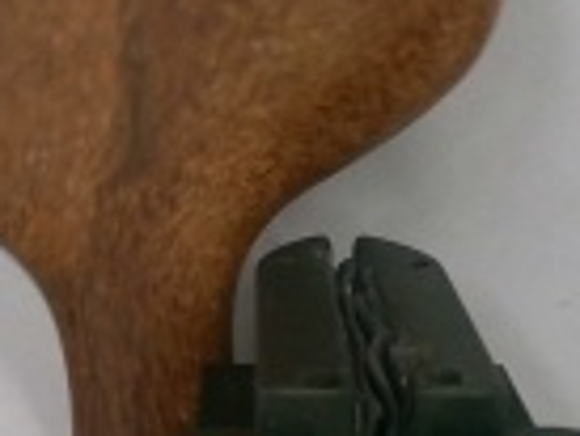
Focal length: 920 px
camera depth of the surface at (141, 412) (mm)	95
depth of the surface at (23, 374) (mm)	124
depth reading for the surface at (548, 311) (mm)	120
